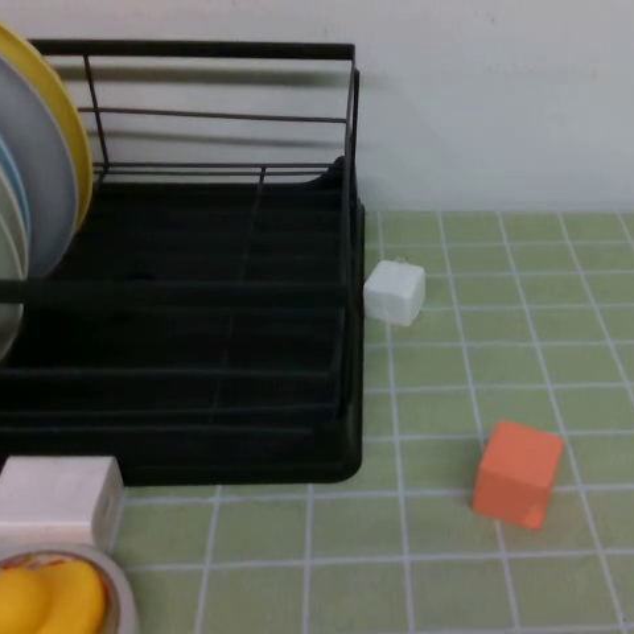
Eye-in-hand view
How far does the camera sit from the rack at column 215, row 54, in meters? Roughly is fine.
0.57 meters, roughly.
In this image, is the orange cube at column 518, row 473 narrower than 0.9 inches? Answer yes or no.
No.
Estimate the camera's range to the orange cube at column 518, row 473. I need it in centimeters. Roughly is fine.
Maybe 40 centimeters.
